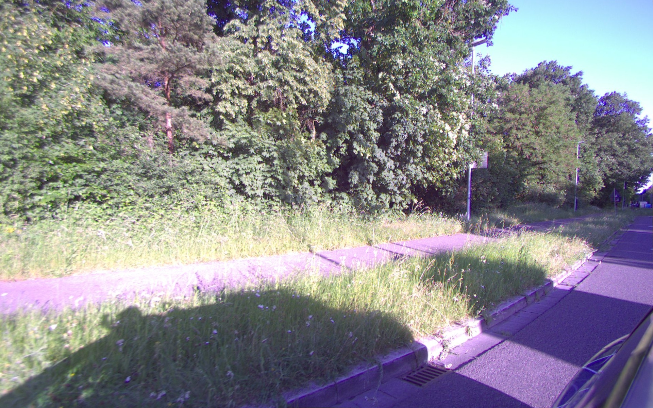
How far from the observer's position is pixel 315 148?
10468 millimetres

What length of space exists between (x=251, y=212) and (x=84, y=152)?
3994mm

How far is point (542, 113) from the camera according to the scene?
124 ft

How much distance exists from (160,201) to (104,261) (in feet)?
9.00

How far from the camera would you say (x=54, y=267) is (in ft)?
17.9

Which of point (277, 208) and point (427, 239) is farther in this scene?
point (427, 239)

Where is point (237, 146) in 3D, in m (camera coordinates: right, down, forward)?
(-2.76, -1.70, 11.01)

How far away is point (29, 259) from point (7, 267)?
303 mm

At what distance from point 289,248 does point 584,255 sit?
25.2 ft

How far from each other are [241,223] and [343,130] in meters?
5.73

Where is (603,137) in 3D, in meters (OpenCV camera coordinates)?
(43.67, -9.36, 52.33)

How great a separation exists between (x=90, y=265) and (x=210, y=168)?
5.60 meters

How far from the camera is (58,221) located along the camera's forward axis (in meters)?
7.43

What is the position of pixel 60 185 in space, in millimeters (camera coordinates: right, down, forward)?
(-5955, -318, 7689)

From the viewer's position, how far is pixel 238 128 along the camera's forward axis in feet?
40.7

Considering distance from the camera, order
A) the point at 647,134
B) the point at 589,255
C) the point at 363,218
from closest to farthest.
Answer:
the point at 589,255, the point at 363,218, the point at 647,134

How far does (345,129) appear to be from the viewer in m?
12.3

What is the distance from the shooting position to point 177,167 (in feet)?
30.5

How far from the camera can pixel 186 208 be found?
332 inches

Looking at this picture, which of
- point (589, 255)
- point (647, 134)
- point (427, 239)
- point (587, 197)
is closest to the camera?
point (589, 255)

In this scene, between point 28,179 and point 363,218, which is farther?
point 363,218

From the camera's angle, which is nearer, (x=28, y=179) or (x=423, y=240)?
(x=28, y=179)

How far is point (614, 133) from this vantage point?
2086 inches
